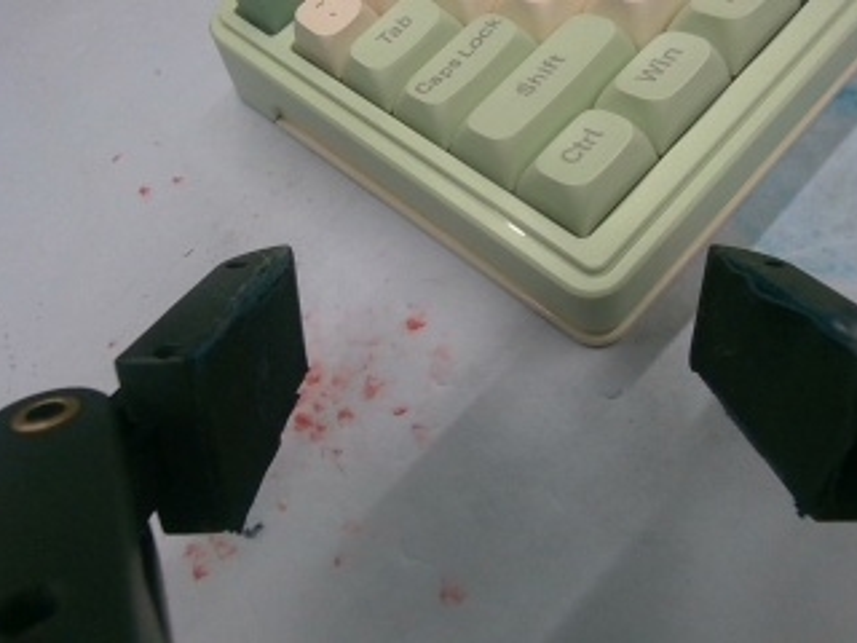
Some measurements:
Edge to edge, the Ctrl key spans 2.2 cm.
